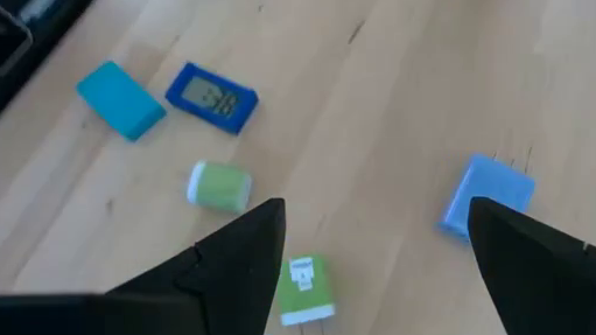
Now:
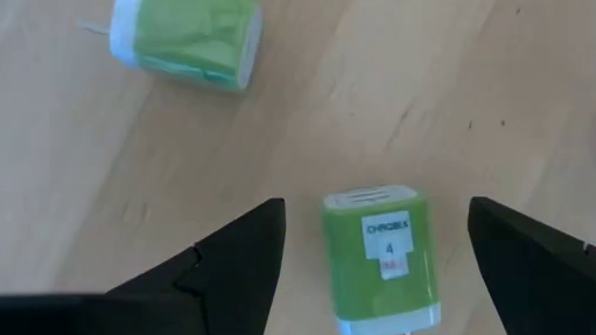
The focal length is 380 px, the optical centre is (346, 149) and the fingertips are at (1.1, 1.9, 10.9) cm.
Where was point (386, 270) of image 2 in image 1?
[301, 286]
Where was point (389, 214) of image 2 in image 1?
[302, 259]
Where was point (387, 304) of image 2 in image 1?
[303, 303]
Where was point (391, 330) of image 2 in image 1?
[307, 318]
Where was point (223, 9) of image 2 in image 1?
[234, 179]
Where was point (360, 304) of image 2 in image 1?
[289, 303]
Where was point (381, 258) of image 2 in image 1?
[299, 280]
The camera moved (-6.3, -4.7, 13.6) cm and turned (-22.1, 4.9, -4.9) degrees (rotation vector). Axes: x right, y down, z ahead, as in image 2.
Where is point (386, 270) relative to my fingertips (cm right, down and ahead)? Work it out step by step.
In image 1: (301, 286)
Lens distortion: small
With the camera's turn undone = (301, 286) rotated by (22.1, -4.9, 4.9) degrees = (266, 129)
Parallax in y = 129 - 270 = -141 px
Pixels from centre = 129 - 149 = -20 px
Depth = (focal length × move down - pixels from centre × move ahead) / parallax = (380 × (-4.7) - (-20) × 13.6) / (-141) = (-1786 - (-272)) / (-141) = -1514 / (-141) = 10.7 cm
Right of the camera = (x - centre x) × depth / focal length = (386 - 346) × 10.7 / 380 = 1.1 cm
Down from the camera = (y - centre y) × depth / focal length = (270 - 149) × 10.7 / 380 = 3.4 cm
From the fingertips = (right, down, depth) - fingertips = (1.1, 3.4, 10.7) - (1.1, 1.9, 10.9) = (0.0, 1.5, -0.2) cm
If I closed now, would that point be between the fingertips? maybe
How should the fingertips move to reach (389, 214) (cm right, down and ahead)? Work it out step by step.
In image 1: (302, 259)
Lens distortion: small
With the camera's turn undone = (302, 259) rotated by (22.1, -4.9, 4.9) degrees = (267, 104)
Parallax in x = 267 - 389 = -122 px
Pixels from centre = 267 - 346 = -79 px
Depth = (focal length × move right - pixels from centre × move ahead) / parallax = (380 × (-6.3) - (-79) × 13.6) / (-122) = (-2394 - (-1074.4)) / (-122) = -1319.6 / (-122) = 10.8 cm
Right of the camera = (x - centre x) × depth / focal length = (389 - 346) × 10.8 / 380 = 1.2 cm
Down from the camera = (y - centre y) × depth / focal length = (214 - 149) × 10.8 / 380 = 1.8 cm
From the fingertips = (right, down, depth) - fingertips = (1.2, 1.8, 10.8) - (1.1, 1.9, 10.9) = (0.1, -0.1, -0.1) cm
If I closed now, would that point be between the fingertips? yes
